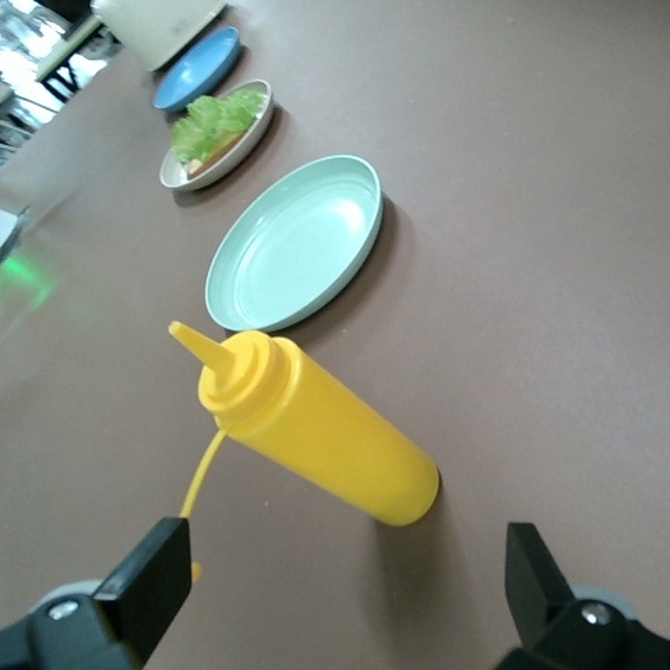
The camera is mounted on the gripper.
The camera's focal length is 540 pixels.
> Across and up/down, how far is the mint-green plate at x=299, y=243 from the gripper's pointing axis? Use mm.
Left: 70 mm, up: 107 mm.
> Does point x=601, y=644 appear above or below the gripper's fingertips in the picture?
Below.
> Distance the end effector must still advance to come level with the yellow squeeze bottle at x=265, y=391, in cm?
4.7 cm.
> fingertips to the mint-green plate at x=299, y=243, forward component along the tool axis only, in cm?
36.3 cm.
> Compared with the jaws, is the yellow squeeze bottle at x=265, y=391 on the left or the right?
Left.
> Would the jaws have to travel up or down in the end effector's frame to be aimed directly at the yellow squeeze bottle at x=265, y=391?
Up.
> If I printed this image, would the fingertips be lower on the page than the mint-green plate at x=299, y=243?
Yes.
